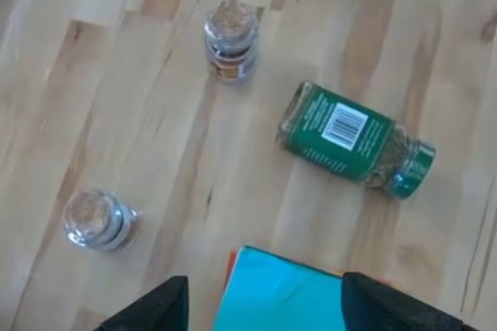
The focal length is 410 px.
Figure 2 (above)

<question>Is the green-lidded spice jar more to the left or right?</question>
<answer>Right.</answer>
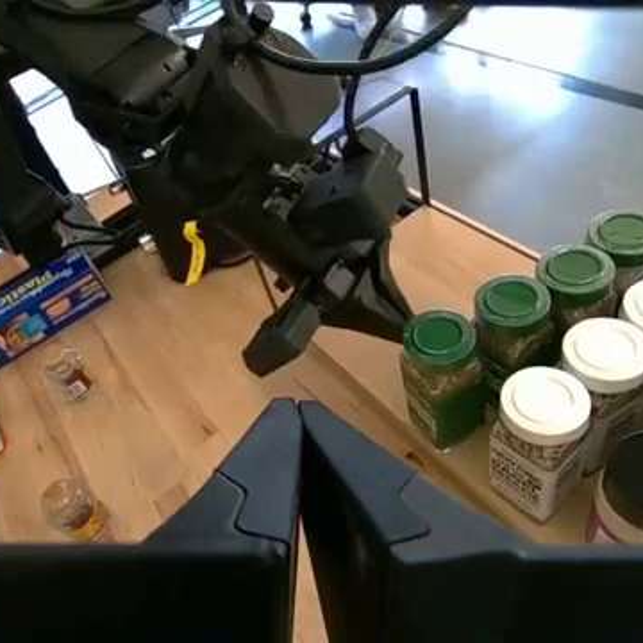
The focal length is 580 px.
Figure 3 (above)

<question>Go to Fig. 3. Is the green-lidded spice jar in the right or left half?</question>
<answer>Right.</answer>
